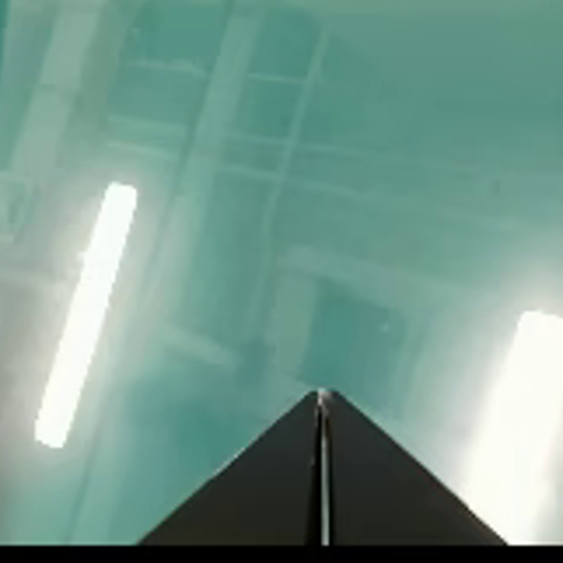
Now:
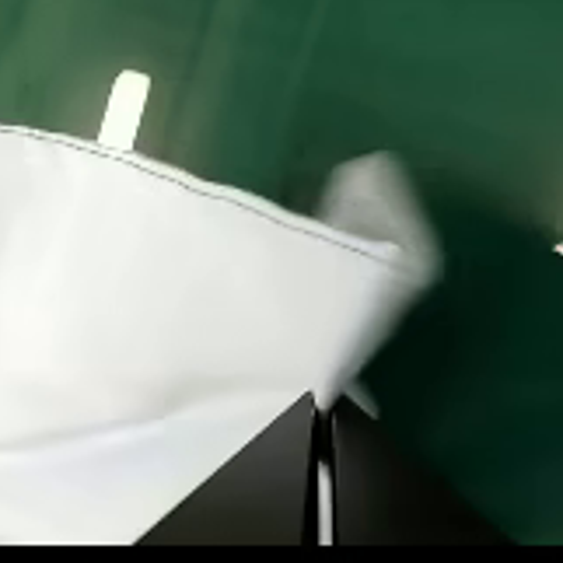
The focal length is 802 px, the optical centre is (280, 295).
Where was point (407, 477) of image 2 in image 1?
on the gripper
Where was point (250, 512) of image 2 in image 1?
on the gripper
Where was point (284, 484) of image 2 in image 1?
on the gripper
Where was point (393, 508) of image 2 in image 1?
on the gripper
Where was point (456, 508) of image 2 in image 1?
on the gripper
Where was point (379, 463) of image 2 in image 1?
on the gripper
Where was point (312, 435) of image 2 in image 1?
on the gripper
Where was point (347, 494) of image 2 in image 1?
on the gripper
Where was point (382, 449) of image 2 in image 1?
on the gripper
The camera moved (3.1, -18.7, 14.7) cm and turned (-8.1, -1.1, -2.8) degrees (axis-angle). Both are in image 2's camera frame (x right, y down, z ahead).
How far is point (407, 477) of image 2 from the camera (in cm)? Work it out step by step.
In image 1: it moves with the camera, so can't triangulate
Depth ~ 12.3 cm
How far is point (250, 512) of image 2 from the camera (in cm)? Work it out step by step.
In image 1: it moves with the camera, so can't triangulate
Depth ~ 11.2 cm
